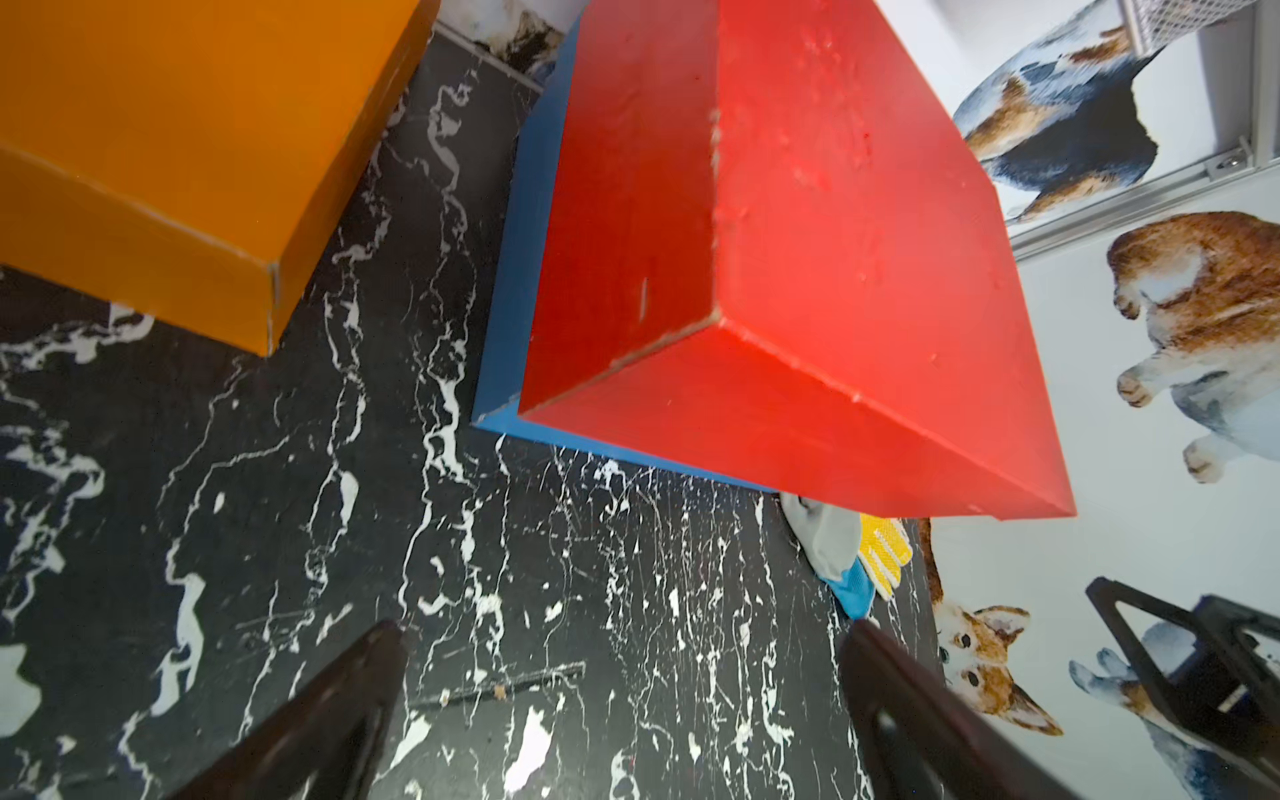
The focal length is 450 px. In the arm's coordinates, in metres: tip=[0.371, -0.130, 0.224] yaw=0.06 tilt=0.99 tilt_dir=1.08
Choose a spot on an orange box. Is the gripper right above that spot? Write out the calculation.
Orange box: at (193, 123)
Where the gripper would land: (393, 587)
Gap right in the picture ≈ -0.108 m
Gap up in the picture ≈ 0.146 m
Picture right, in the arm's axes = (cos(yaw), sin(yaw)) = (cos(0.06), sin(0.06)) = (0.998, 0.060)
Picture up, in the arm's axes = (-sin(yaw), cos(yaw)) = (-0.060, 0.998)
Move = gap right × picture right + gap up × picture up = -0.108 × (0.998, 0.060) + 0.146 × (-0.060, 0.998) = (-0.117, 0.139) m
Goal = tip + move = (0.371, -0.130) + (-0.117, 0.139) = (0.254, 0.009) m
Length of the move = √((-0.117)² + 0.139²) = 0.182 m
Lined up (within 0.02 m)? 0.182 ≥ 0.02, so no
